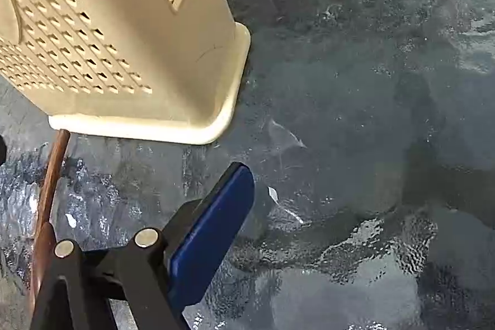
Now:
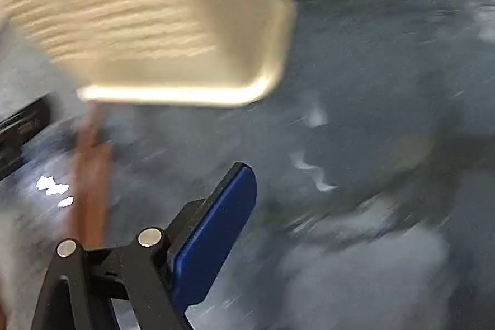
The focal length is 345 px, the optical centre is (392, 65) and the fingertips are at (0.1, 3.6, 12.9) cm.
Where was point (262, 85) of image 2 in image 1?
[221, 123]
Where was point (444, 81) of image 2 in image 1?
[419, 115]
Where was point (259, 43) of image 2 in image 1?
[218, 76]
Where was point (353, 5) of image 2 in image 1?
[324, 31]
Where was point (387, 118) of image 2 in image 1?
[360, 154]
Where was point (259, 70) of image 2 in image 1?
[217, 108]
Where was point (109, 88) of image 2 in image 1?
[71, 119]
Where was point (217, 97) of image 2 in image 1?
[174, 136]
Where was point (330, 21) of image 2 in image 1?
[301, 49]
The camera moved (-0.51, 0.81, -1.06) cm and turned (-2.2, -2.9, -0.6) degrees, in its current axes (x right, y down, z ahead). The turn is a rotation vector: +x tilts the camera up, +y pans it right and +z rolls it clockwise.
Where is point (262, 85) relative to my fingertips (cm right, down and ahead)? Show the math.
Match in image 1: (221, 123)
Lens distortion: too large to triangulate
Depth ≈ 14.0 cm
Right of the camera ≈ -5.6 cm
Down from the camera ≈ 0.9 cm
From the fingertips = (right, down, depth) − fingertips = (-5.6, 0.9, 14.0) − (0.1, 3.6, 12.9) = (-5.7, -2.7, 1.1) cm
Would the fingertips close on that exact spot? no
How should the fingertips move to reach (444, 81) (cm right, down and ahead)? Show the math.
Match in image 1: (419, 115)
Lens distortion: small
With the camera's turn undone = (419, 115) rotated by (2.2, 2.9, 0.6) degrees = (436, 102)
Shift in y = 102 − 81 = 21 px
Pixels from centre = 102 − 65 = 37 px
Depth = (focal length × move down − pixels from centre × move ahead) / shift = (345 × 0.81 − 37 × (-1.06)) / 21 = (279.45 − (-39.22)) / 21 = 318.67 / 21 = 15.2 cm
Right of the camera = (x − centre x) × depth / focal length = (444 − 392) × 15.2 / 345 = 2.3 cm
Down from the camera = (y − centre y) × depth / focal length = (81 − 65) × 15.2 / 345 = 0.7 cm
From the fingertips = (right, down, depth) − fingertips = (2.3, 0.7, 15.2) − (0.1, 3.6, 12.9) = (2.2, -2.9, 2.3) cm
Would the fingertips close on that exact spot? no
